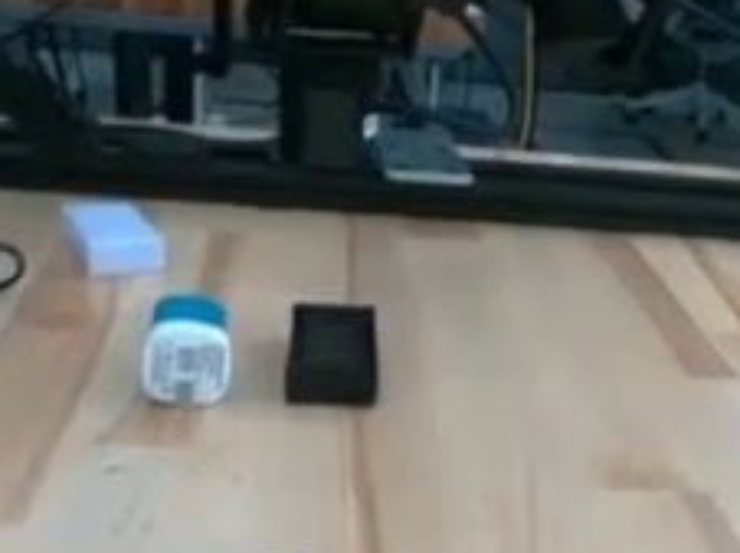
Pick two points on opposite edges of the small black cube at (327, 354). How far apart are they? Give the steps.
True span ≈ 3.3 cm
Edges: (290, 352), (378, 357)
Apparent span = sqrt((378 - 290)^2 + (357 - 352)^2) = 88 px
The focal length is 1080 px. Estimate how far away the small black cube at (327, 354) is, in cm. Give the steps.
Distance = focal length * true span / apparent span = 1080 * 3.3 / 88 = 40.5 cm
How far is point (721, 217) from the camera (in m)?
0.633
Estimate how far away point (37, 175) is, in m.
0.581
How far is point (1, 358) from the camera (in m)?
0.401
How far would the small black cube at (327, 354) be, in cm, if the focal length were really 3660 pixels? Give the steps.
Distance = focal length * true span / apparent span = 3660 * 3.3 / 88 = 137.2 cm
